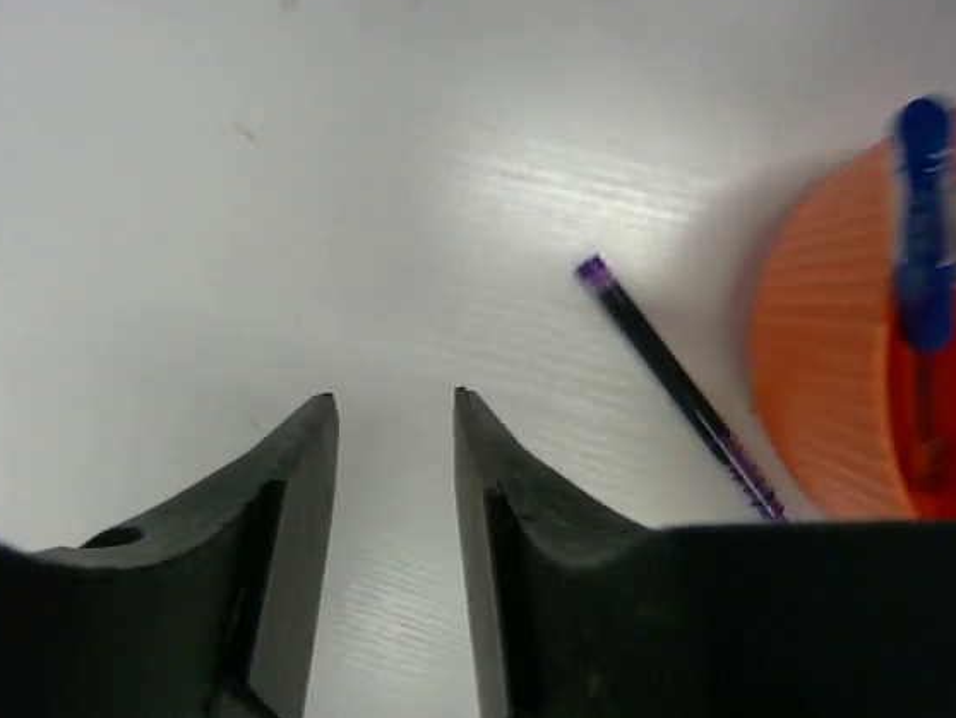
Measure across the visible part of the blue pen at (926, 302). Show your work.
Physical span ≈ 8.7 cm
Edge pixels: (924, 98), (929, 489)
Span in the image = sqrt((929 - 924)^2 + (489 - 98)^2) = 391 px
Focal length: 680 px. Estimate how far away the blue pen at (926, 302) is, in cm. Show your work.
Distance = focal length * physical span / span in the image = 680 * 8.7 / 391 = 15.1 cm
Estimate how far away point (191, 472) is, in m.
0.251
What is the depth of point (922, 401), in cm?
14.6
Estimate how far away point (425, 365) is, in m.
0.245
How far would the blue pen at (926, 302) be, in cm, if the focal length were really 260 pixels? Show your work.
Distance = focal length * physical span / span in the image = 260 * 8.7 / 391 = 5.8 cm
